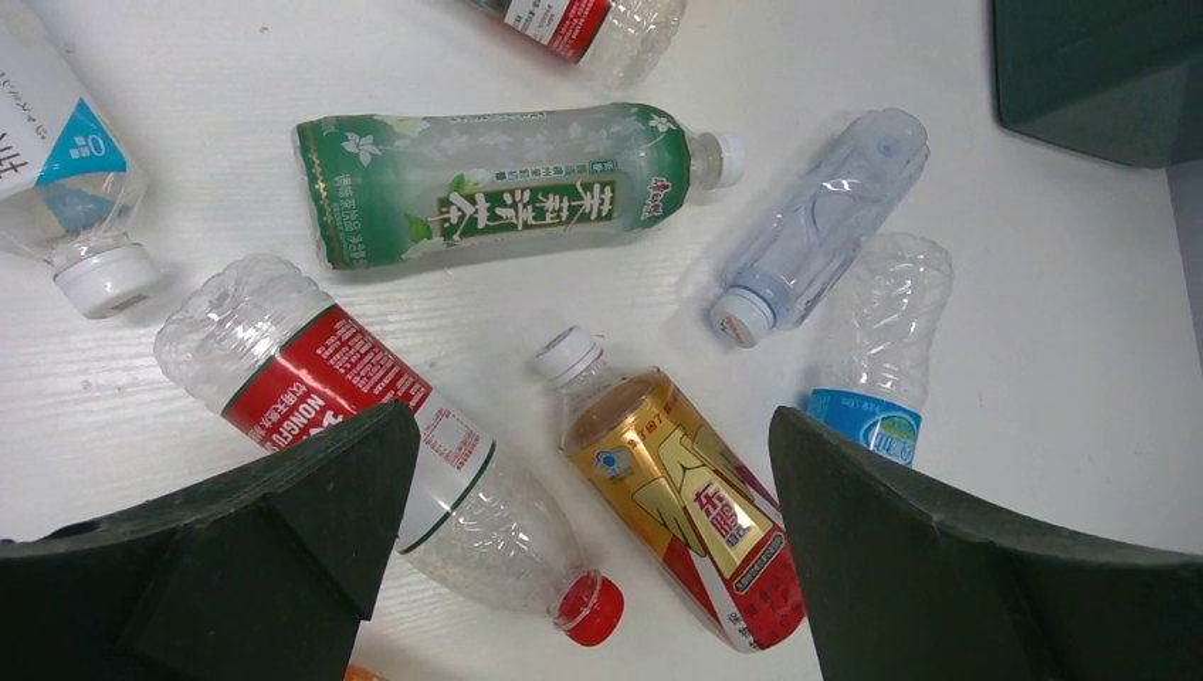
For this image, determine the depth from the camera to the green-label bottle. about 26.4 centimetres
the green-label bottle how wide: about 5.8 centimetres
